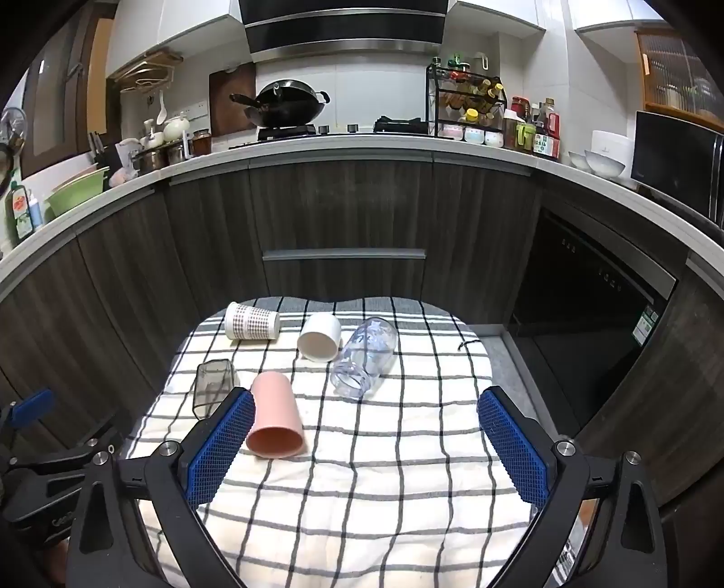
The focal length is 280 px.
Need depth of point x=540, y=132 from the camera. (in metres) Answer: about 0.714 metres
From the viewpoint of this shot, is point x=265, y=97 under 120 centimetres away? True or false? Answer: true
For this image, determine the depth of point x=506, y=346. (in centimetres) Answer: about 112.9 centimetres
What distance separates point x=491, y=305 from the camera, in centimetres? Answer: about 108.4 centimetres
